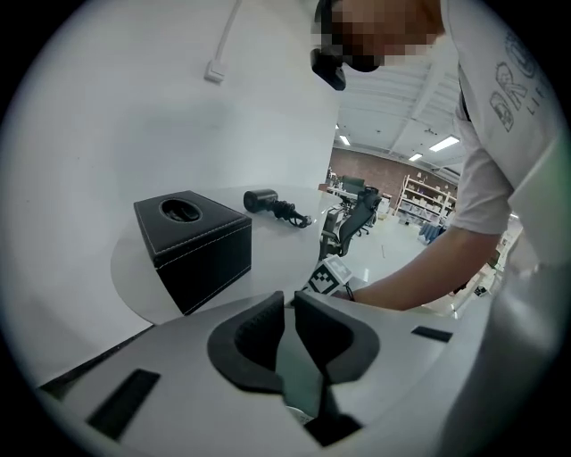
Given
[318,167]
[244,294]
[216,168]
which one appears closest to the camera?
[244,294]

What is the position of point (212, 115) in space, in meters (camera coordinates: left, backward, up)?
(0.331, -0.466, 0.505)

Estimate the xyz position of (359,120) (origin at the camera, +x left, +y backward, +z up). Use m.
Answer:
(-1.982, -2.810, 2.869)

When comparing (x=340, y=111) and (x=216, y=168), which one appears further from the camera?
(x=340, y=111)

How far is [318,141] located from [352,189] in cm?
253.9

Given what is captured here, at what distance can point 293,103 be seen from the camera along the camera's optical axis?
835 millimetres

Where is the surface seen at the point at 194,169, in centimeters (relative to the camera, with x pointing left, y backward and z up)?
(40.7, -51.4, 25.7)

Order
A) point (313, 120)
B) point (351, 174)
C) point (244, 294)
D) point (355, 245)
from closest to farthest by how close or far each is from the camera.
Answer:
point (244, 294), point (313, 120), point (355, 245), point (351, 174)

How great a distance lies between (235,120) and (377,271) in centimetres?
256.2

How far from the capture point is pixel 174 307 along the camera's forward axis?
4.75 inches

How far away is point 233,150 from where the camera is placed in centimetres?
64.0

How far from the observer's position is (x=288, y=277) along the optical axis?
0.749 feet

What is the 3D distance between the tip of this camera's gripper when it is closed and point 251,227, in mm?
107

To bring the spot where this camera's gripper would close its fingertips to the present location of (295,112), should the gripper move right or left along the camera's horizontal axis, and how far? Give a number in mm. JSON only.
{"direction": "right", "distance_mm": 75}

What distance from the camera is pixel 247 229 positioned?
0.594 feet

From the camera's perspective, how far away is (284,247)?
0.30 meters

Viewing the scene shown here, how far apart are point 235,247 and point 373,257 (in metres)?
2.74

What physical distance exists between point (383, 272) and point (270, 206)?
2.36 m

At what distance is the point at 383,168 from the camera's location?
4520mm

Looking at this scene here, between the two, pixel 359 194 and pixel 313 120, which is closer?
pixel 313 120

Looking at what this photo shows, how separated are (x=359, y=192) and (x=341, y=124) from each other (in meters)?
2.66

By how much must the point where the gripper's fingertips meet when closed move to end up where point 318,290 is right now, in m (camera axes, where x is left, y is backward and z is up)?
(-0.061, -0.148, -0.079)

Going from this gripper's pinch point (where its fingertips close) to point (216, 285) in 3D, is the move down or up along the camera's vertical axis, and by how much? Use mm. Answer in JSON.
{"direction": "down", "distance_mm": 24}

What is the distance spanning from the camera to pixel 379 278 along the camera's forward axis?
1.77 metres

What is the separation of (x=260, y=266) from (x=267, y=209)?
0.23 metres

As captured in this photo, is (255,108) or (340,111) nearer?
(255,108)

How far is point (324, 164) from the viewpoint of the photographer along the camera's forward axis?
1.83 m
